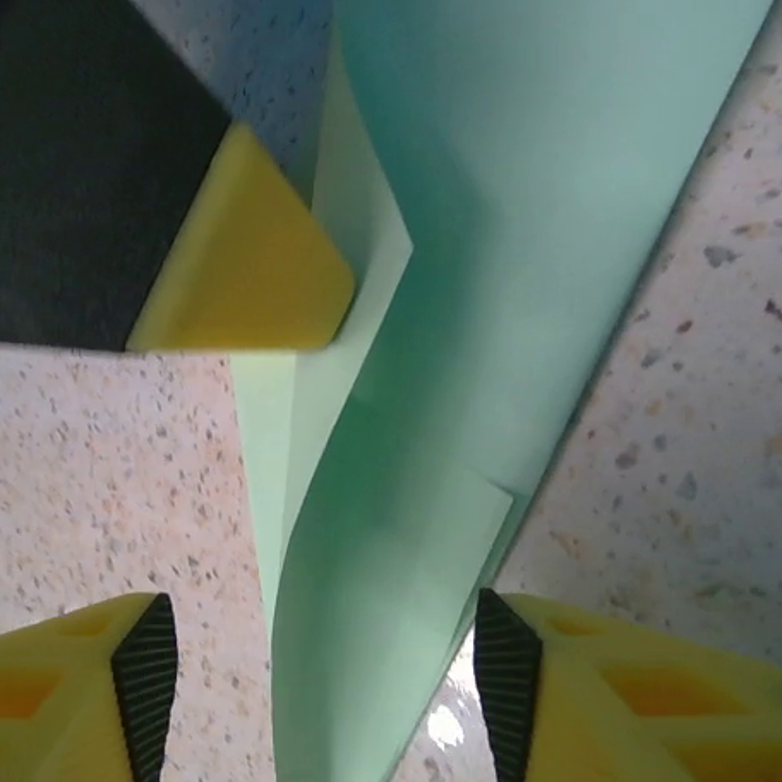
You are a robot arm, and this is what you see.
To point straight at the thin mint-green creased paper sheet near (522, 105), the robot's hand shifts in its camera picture up.
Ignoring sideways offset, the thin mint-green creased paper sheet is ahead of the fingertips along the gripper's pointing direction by 7.1 cm.
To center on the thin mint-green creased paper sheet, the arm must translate right.
